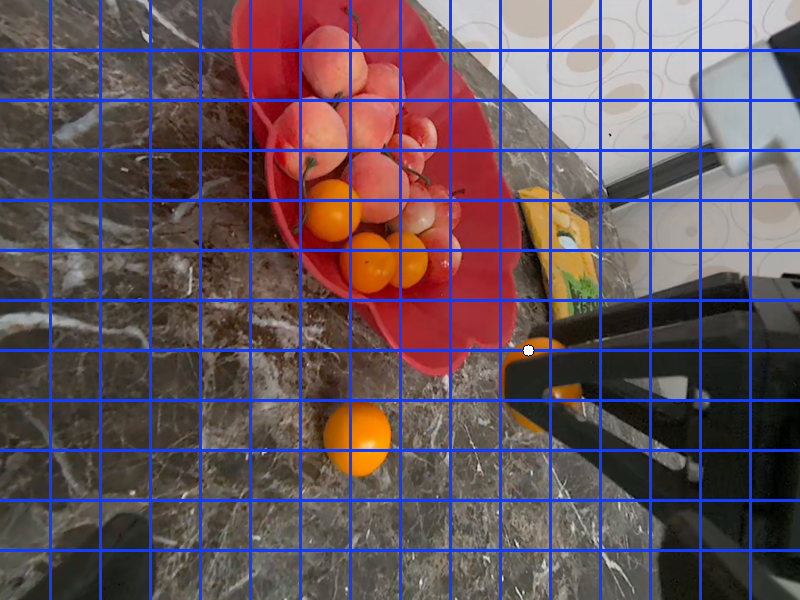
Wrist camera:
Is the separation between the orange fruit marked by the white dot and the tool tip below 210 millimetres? Yes
